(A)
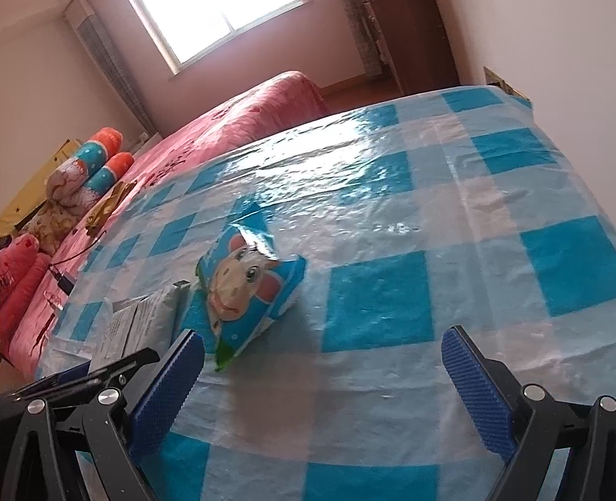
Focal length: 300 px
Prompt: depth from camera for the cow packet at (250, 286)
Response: 15.5 centimeters.

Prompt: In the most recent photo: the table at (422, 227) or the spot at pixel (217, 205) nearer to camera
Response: The table at (422, 227).

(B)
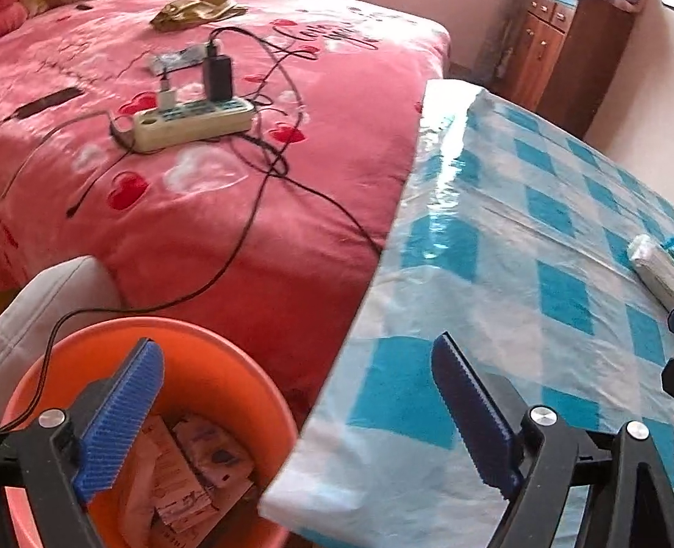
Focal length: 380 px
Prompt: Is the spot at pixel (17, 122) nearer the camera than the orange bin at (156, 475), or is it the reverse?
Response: The orange bin at (156, 475).

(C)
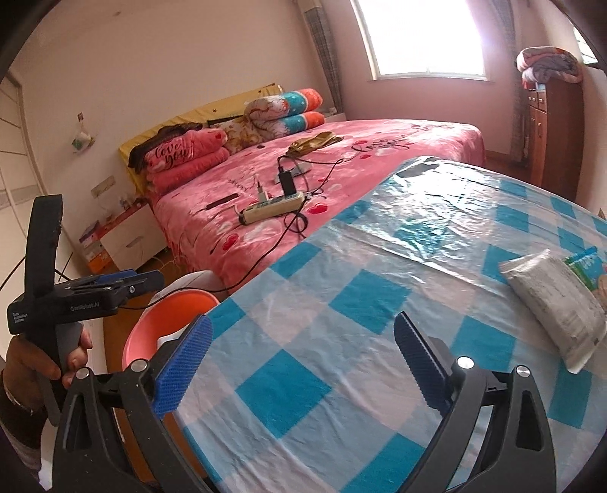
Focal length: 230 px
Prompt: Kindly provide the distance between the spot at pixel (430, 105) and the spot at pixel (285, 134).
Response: 164.7 centimeters.

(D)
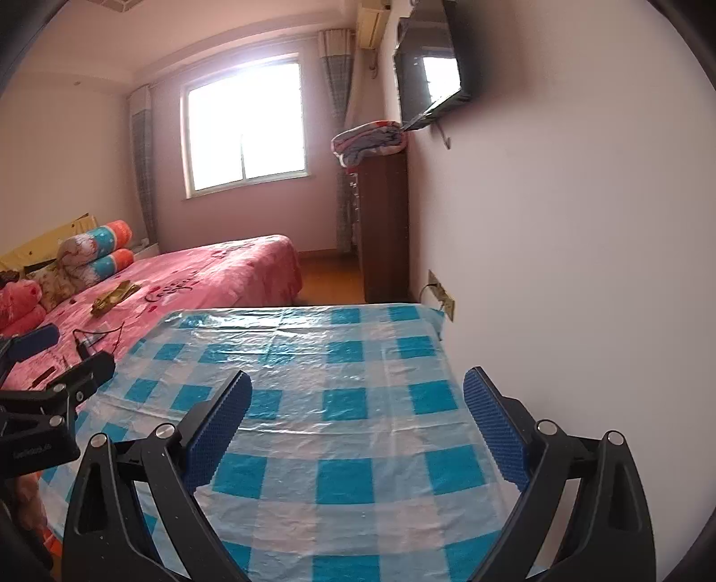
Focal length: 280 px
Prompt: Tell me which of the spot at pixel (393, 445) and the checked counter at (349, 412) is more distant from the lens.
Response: The checked counter at (349, 412).

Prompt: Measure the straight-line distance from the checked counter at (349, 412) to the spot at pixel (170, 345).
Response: 38.0 centimeters.

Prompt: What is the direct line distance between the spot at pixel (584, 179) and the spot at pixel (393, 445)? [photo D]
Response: 46.4 centimeters.

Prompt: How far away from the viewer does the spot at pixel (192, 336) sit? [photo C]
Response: 9.0 centimeters.

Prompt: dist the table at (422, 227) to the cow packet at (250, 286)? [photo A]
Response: 10.5 centimeters.

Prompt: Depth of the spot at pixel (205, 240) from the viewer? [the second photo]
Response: 34.5 centimeters.

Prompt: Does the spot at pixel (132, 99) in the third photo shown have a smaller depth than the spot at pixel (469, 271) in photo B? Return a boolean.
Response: False

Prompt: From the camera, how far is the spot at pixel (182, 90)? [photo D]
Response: 192.7 centimeters.

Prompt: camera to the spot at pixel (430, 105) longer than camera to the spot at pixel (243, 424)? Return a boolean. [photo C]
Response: True

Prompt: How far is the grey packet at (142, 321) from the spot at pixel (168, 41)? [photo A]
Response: 314.3 centimeters.

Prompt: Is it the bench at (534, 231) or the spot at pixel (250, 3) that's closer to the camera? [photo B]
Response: The bench at (534, 231).

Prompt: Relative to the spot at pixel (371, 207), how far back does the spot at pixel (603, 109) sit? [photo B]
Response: 86.0 centimeters.

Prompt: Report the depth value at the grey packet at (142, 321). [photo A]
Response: 19.4 centimeters.

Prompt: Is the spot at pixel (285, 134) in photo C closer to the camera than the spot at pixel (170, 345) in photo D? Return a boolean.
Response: False

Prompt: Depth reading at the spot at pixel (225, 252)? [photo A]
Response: 18.7 centimeters.

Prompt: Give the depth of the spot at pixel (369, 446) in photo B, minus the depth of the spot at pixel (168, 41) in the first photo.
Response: -203.8 centimeters.

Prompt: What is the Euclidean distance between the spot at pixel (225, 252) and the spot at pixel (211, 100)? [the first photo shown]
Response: 285.6 centimeters.

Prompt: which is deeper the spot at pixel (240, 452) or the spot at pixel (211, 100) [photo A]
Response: The spot at pixel (211, 100).

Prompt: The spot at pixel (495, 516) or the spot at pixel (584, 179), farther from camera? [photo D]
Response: The spot at pixel (584, 179).

